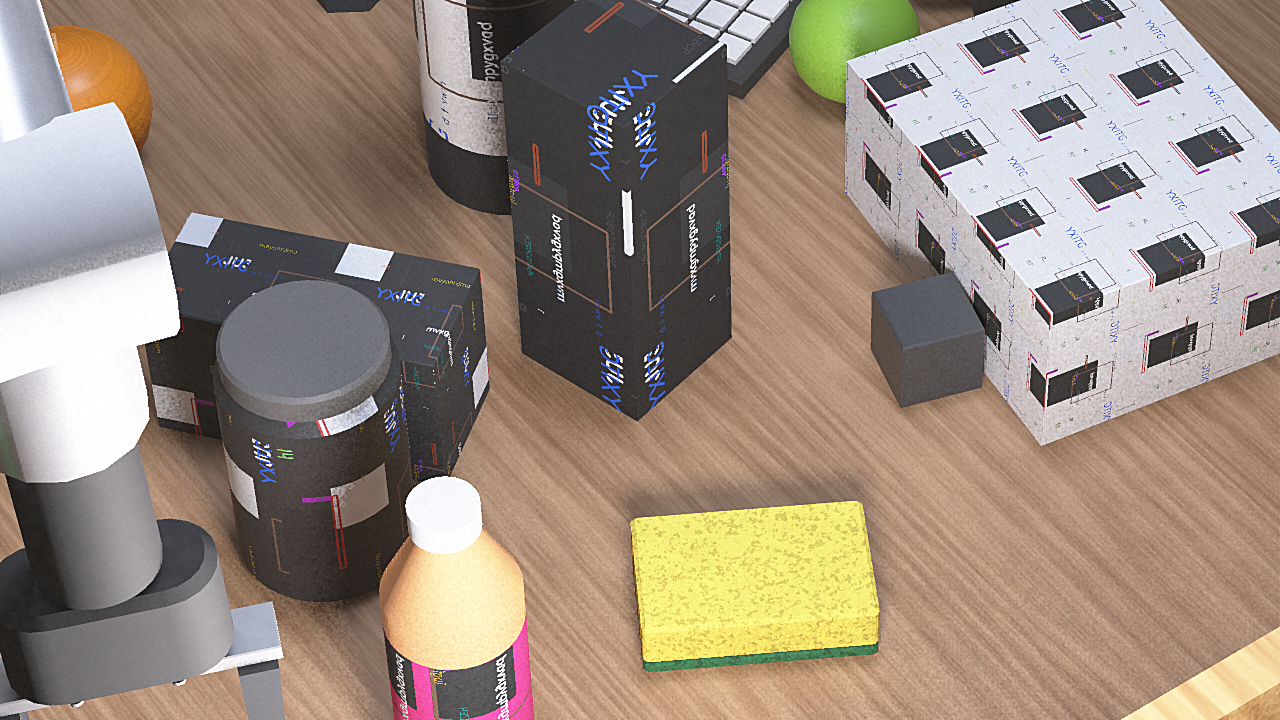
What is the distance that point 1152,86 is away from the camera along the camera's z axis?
5.870ft

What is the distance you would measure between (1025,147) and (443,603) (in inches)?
16.04

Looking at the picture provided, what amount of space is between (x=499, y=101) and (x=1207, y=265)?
0.350 metres

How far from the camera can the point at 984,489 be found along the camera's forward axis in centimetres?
173.1

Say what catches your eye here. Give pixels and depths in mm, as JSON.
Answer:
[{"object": "sponge", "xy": [754, 586], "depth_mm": 1656}, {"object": "cube", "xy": [927, 339], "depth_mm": 1742}]

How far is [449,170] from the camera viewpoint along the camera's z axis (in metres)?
1.863

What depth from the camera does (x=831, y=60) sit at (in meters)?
1.878

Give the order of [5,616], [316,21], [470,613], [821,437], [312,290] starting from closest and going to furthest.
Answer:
[5,616] → [470,613] → [312,290] → [821,437] → [316,21]

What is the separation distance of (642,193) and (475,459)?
0.165 metres

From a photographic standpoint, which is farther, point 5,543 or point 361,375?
point 5,543

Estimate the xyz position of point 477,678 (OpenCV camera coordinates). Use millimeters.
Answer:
(-67, 130, 1543)

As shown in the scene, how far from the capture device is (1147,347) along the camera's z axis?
5.691 feet

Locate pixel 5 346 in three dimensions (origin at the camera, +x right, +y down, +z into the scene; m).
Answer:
(-0.184, -0.004, 1.093)

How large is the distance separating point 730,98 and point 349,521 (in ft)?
1.247

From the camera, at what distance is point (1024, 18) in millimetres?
1826

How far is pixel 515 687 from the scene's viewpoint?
5.132 feet

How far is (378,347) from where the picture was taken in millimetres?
1619

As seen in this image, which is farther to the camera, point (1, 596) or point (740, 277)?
point (740, 277)
